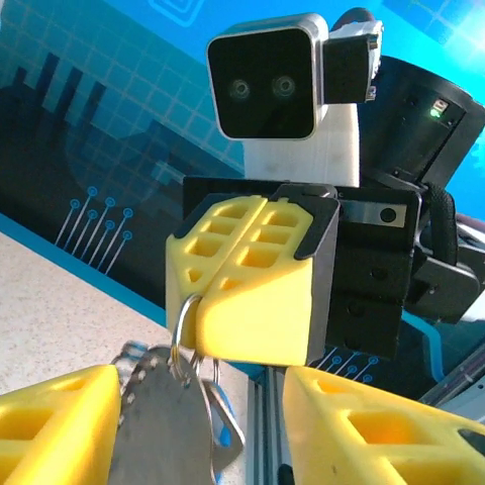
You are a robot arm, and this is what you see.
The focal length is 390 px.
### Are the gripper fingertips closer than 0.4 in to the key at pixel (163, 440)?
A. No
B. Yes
A.

